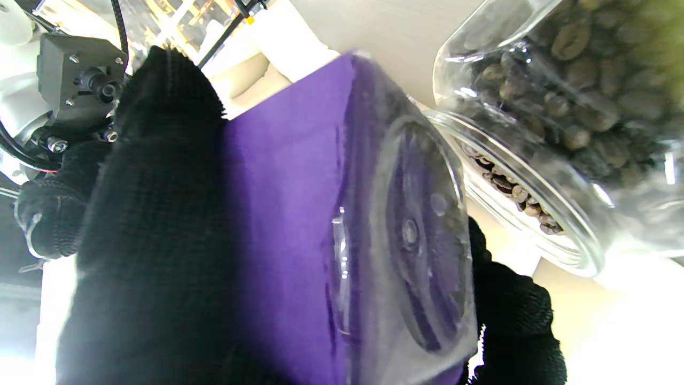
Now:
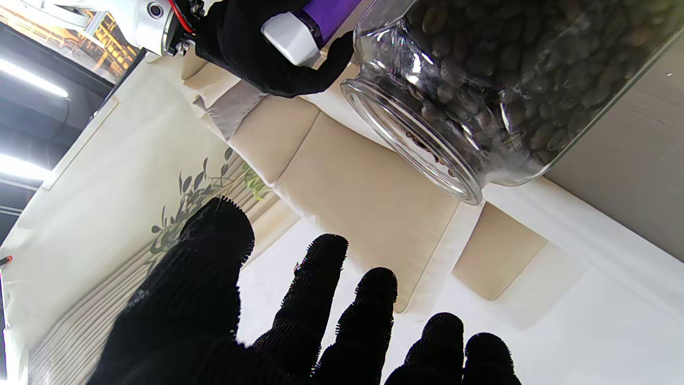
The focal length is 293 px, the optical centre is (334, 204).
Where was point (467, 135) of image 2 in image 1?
[598, 191]
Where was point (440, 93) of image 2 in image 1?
[569, 136]
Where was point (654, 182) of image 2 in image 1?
out of view
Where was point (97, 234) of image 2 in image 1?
hidden
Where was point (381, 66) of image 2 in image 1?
[477, 97]
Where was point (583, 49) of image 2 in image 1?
moved
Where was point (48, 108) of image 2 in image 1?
hidden
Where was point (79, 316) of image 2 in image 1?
hidden
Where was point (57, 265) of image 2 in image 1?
hidden
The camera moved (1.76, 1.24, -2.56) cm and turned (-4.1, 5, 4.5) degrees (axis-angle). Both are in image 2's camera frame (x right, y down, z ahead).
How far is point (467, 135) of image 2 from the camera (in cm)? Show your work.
In image 1: (598, 191)
Lens distortion: small
Corrected for the turn = (598, 191) rotated by (4.1, -5, -4.5) degrees = (554, 153)
Parallax in x = 554 − 467 = 87 px
Pixels from centre = 554 − 334 = 220 px
Depth = (focal length × move right − pixels from centre × move ahead) / parallax = (293 × 1.76 − 220 × (-2.56)) / 87 = (515.68 − (-563.2)) / 87 = 1078.88 / 87 = 12.4 cm
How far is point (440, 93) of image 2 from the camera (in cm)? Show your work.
In image 1: (569, 136)
Lens distortion: small
Corrected for the turn = (569, 136) rotated by (4.1, -5, -4.5) degrees = (527, 102)
Parallax in x = 527 − 440 = 87 px
Pixels from centre = 527 − 334 = 193 px
Depth = (focal length × move right − pixels from centre × move ahead) / parallax = (293 × 1.76 − 193 × (-2.56)) / 87 = (515.68 − (-494.08)) / 87 = 1009.76 / 87 = 11.6 cm
